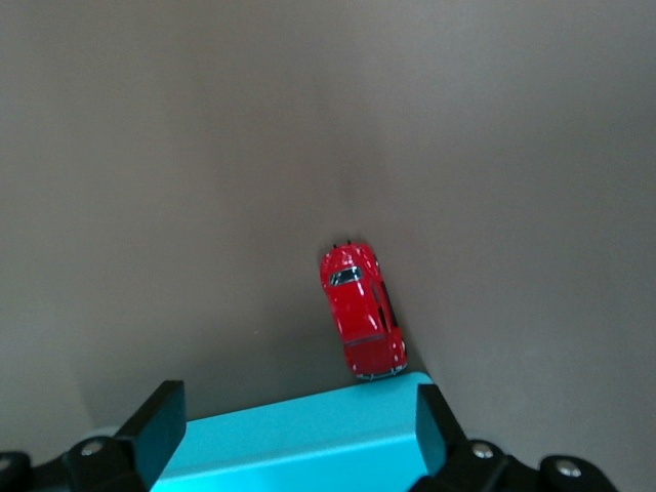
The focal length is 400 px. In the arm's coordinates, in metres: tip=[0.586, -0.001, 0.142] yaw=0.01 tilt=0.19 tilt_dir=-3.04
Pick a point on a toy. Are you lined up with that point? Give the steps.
Toy: at (362, 314)
Going straight down, the gripper lands at: (340, 318)
Gap right in the image ≈ 0.014 m
Gap up in the image ≈ 0.004 m
Image right, in the arm's axes = (cos(yaw), sin(yaw)) = (cos(0.01), sin(0.01)) = (1.000, 0.010)
Image up, in the arm's axes = (-sin(yaw), cos(yaw)) = (-0.010, 1.000)
Move = gap right × image right + gap up × image up = 0.014 × (1.000, 0.010) + 0.004 × (-0.010, 1.000) = (0.014, 0.004) m
New position = tip + move = (0.586, -0.001) + (0.014, 0.004) = (0.600, 0.003) m
Distance to move = √(0.014² + 0.004²) = 0.015 m
Lined up (within 0.02 m)? 0.015 < 0.02, so yes
